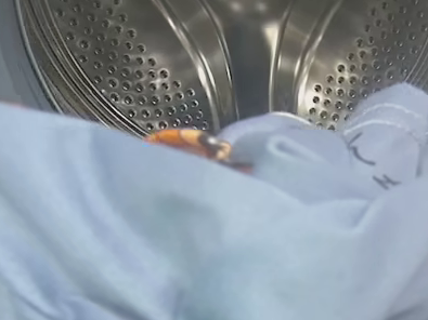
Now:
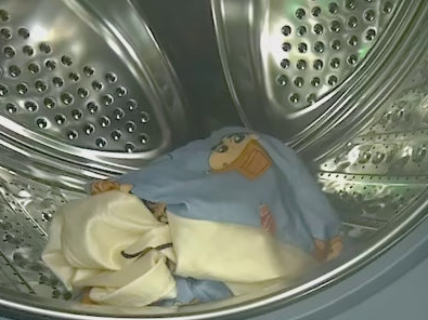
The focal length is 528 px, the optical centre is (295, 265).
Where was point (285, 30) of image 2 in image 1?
[317, 88]
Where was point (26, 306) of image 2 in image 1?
hidden
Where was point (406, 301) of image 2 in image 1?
hidden
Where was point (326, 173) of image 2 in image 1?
hidden
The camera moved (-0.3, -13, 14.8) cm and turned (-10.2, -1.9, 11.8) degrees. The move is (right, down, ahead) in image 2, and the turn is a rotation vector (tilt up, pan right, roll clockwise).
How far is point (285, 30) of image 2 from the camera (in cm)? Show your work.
Match in image 1: (317, 88)
Lens distortion: small
Without the rotation = (317, 88) rotated by (10.2, 1.9, -11.8) degrees = (287, -27)
Shift in y = -27 - 30 = -57 px
Pixels from centre = -27 - 265 = -292 px
Depth = (focal length * move down - pixels from centre * move ahead) / shift = (528 * (-13) - (-292) * 14.8) / (-57) = (-6864 - (-4321.6)) / (-57) = -2542.4 / (-57) = 44.6 cm
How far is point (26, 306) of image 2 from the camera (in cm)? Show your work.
Match in image 1: hidden, so can't triangulate
Depth by eye: about 25.6 cm
